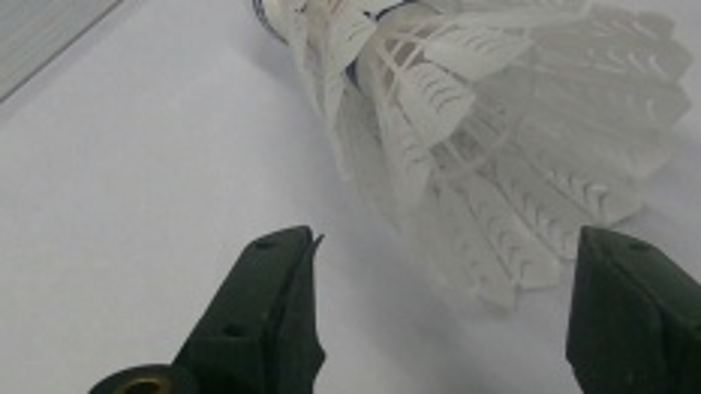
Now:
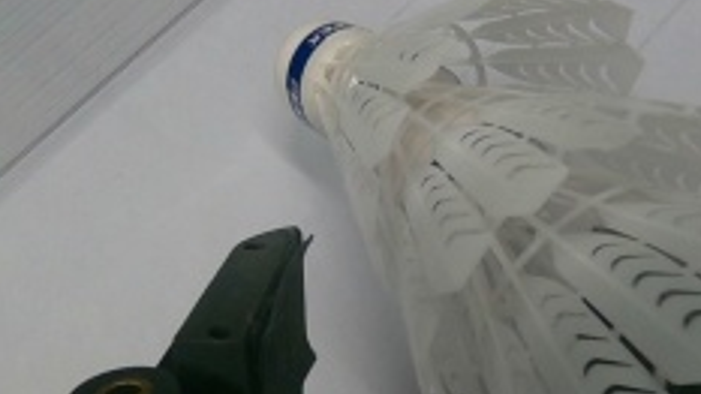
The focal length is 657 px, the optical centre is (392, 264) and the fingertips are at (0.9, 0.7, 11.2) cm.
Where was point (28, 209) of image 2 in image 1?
[40, 114]
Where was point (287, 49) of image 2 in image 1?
out of view
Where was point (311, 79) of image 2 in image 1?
out of view
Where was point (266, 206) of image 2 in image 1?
[239, 102]
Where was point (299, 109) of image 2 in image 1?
[261, 13]
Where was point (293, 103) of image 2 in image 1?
[257, 10]
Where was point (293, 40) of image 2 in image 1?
out of view
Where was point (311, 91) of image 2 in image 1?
out of view
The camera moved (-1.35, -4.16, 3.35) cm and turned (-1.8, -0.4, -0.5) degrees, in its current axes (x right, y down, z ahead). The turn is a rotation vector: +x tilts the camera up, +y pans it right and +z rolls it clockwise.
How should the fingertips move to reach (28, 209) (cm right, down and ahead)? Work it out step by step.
Match in image 1: (40, 114)
Lens distortion: small
Corrected for the turn = (40, 114) rotated by (1.8, 0.4, 0.5) degrees = (45, 90)
Parallax in y = 90 − 209 = -119 px
Pixels from centre = 90 − 264 = -174 px
Depth = (focal length × move down − pixels from centre × move ahead) / parallax = (657 × (-4.16) − (-174) × 3.35) / (-119) = (-2733.12 − (-582.9)) / (-119) = -2150.22 / (-119) = 18.1 cm
Right of the camera = (x − centre x) × depth / focal length = (28 − 392) × 18.1 / 657 = -10.0 cm
Down from the camera = (y − centre y) × depth / focal length = (209 − 264) × 18.1 / 657 = -1.5 cm
Offset = (right, down, depth) − fingertips = (-10.0, -1.5, 18.1) − (0.9, 0.7, 11.2) = (-10.9, -2.2, 6.9) cm
Between the fingers? no
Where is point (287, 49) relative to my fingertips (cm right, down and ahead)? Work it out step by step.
Match in image 1: out of view, so can't triangulate
Depth by eye ≈ 15.6 cm
Right of the camera = (x − centre x) × depth / focal length = (287 − 392) × 15.6 / 657 = -2.5 cm
Down from the camera = (y − centre y) × depth / focal length = (49 − 264) × 15.6 / 657 = -5.1 cm
Offset = (right, down, depth) − fingertips = (-2.5, -5.1, 15.6) − (0.9, 0.7, 11.2) = (-3.4, -5.8, 4.4) cm
Between the fingers? no
